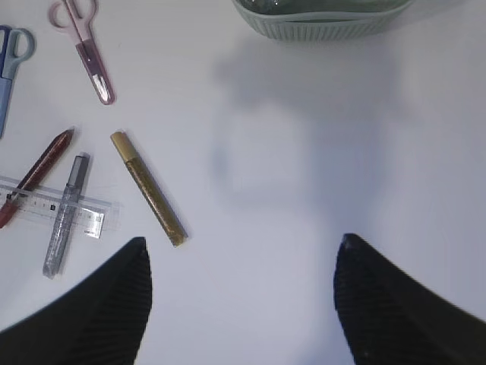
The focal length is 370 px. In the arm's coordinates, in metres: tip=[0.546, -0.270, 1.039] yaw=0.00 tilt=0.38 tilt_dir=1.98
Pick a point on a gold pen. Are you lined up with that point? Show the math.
Gold pen: pixel (149, 188)
Going straight down, the gripper lands at: (275, 173)
Gap right in the picture ≈ -0.126 m
Gap up in the picture ≈ -0.016 m
Picture right, in the arm's axes = (cos(yaw), sin(yaw)) = (cos(0.00), sin(0.00)) = (1.000, 0.000)
Picture up, in the arm's axes = (-sin(yaw), cos(yaw)) = (0.000, 1.000)
Move = gap right × picture right + gap up × picture up = -0.126 × (1.000, 0.000) + (-0.016) × (0.000, 1.000) = (-0.126, -0.016) m
New position = tip + move = (0.546, -0.270) + (-0.126, -0.016) = (0.420, -0.286) m
Length of the move = √((-0.126)² + (-0.016)²) = 0.127 m
Lined up (within 0.02 m)? 0.127 ≥ 0.02, so no
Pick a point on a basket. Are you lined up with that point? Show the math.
Basket: pixel (319, 22)
Going straight down, the gripper lands at: (275, 173)
Gap right in the picture ≈ 0.035 m
Gap up in the picture ≈ 0.121 m
Picture right, in the arm's axes = (cos(yaw), sin(yaw)) = (cos(0.00), sin(0.00)) = (1.000, 0.000)
Picture up, in the arm's axes = (-sin(yaw), cos(yaw)) = (0.000, 1.000)
Move = gap right × picture right + gap up × picture up = 0.035 × (1.000, 0.000) + 0.121 × (0.000, 1.000) = (0.035, 0.121) m
New position = tip + move = (0.546, -0.270) + (0.035, 0.121) = (0.581, -0.149) m
Length of the move = √(0.035² + 0.121²) = 0.126 m
Lined up (within 0.02 m)? 0.126 ≥ 0.02, so no
